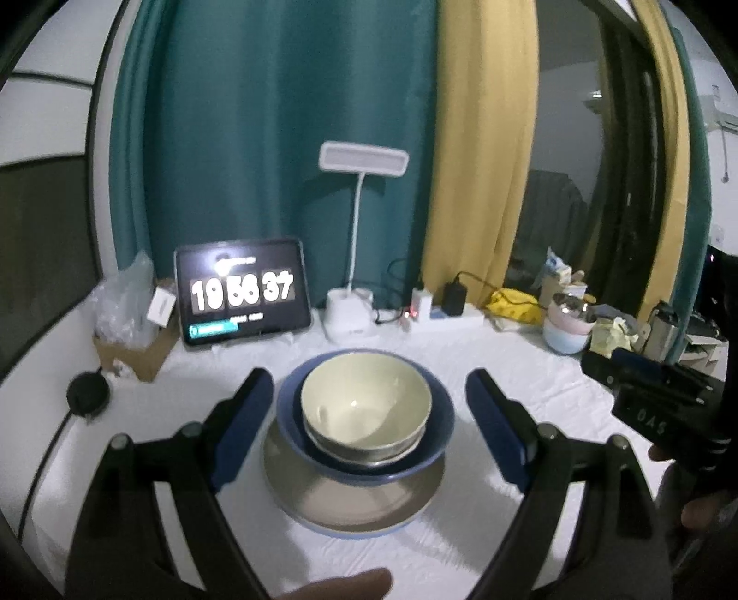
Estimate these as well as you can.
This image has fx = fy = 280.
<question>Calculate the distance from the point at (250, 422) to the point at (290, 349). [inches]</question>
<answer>15.9 inches.</answer>
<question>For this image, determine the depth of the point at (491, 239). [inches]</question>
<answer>22.9 inches.</answer>
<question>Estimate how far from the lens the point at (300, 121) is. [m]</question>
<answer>0.452 metres.</answer>
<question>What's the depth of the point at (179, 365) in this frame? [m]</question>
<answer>0.394 metres.</answer>
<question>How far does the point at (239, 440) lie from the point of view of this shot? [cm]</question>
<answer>8.2 centimetres.</answer>
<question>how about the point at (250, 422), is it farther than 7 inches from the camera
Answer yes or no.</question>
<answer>No.</answer>
